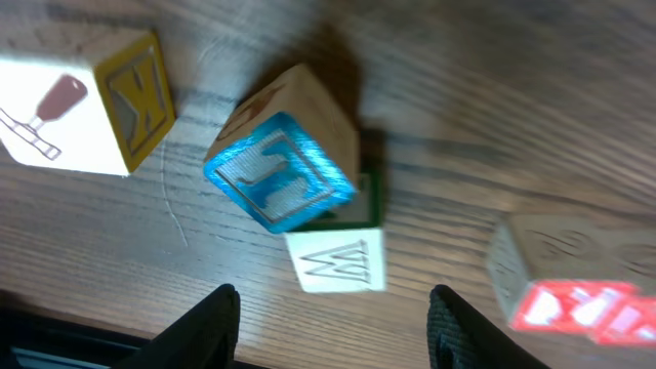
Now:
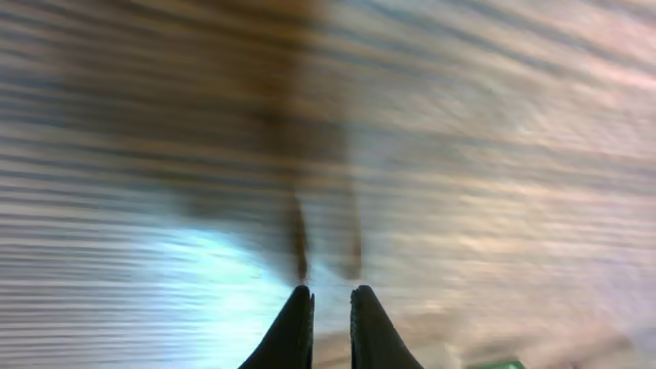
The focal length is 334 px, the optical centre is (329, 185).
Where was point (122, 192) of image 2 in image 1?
out of view
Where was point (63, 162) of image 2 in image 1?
out of view
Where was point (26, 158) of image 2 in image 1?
out of view
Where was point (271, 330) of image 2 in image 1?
on the gripper
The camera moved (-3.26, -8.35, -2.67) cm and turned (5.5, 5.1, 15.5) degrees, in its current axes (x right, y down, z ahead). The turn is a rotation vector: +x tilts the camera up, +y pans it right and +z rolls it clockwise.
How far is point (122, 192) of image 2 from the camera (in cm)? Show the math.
In image 1: out of view, so can't triangulate
Depth: about 7.4 cm
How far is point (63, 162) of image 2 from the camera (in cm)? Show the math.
In image 1: out of view, so can't triangulate
Depth: about 6.8 cm
